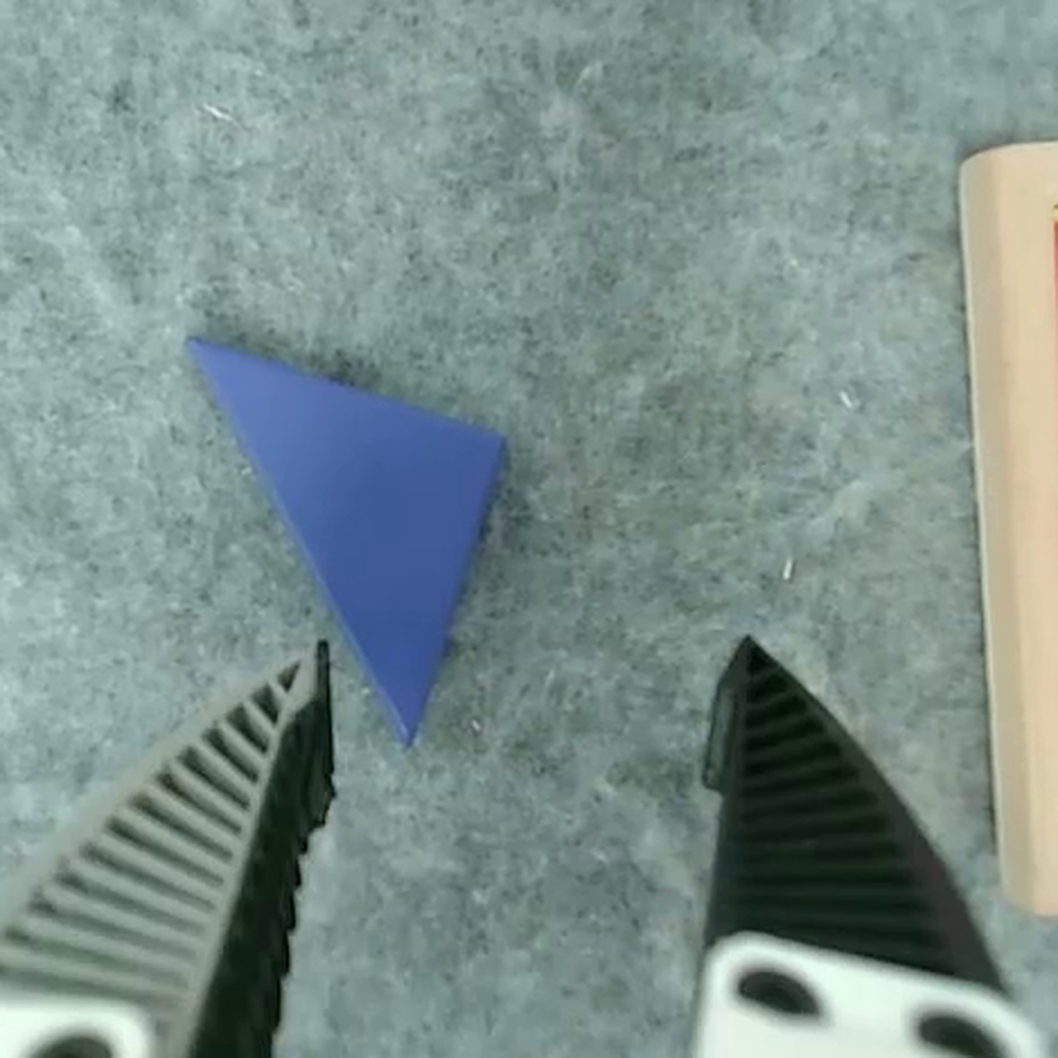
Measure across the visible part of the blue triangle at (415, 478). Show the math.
Actual span ≈ 3.3 cm
Opposite edges: (298, 542), (498, 433)
Span in pixels = sqrt((498 - 298)^2 + (542 - 433)^2) = 228 px
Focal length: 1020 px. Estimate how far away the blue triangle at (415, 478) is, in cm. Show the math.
Distance from the camera = focal length * actual span / span in pixels = 1020 * 3.3 / 228 = 14.8 cm
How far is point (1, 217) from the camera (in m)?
0.149
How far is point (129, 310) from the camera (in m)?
0.152
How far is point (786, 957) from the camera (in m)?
0.077
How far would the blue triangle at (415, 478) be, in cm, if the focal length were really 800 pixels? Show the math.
Distance from the camera = focal length * actual span / span in pixels = 800 * 3.3 / 228 = 11.6 cm
